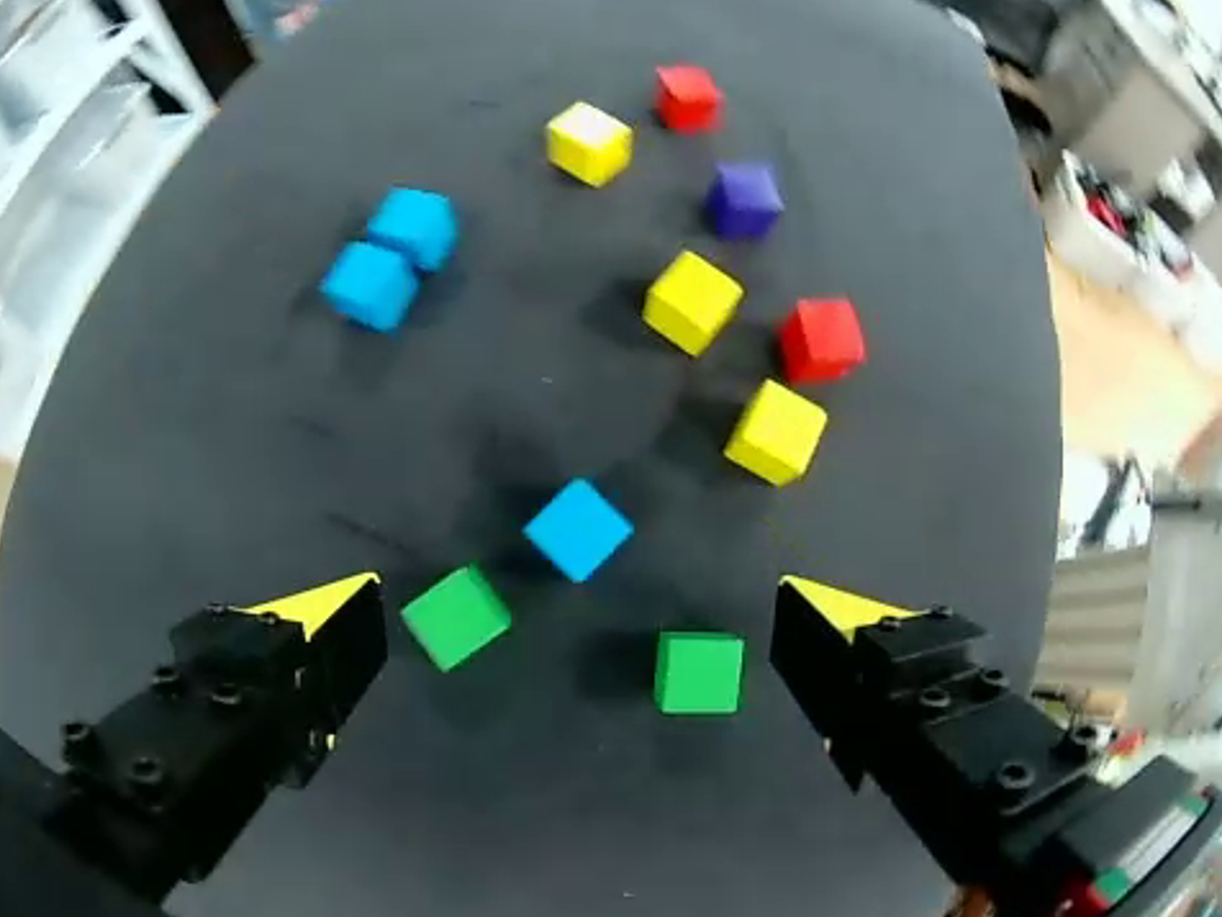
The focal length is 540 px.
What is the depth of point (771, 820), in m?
0.176
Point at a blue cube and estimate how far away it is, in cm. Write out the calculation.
Position in the image: (578, 525)
Endpoints: (550, 560), (608, 501)
Span in pixels = √((608 - 550)² + (560 - 501)²) = 83 px
Physical span ≈ 3.1 cm
Depth = focal length × physical span / span in pixels = 540 × 3.1 / 83 = 20.2 cm
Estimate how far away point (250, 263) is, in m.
0.284
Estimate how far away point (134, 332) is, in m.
0.269
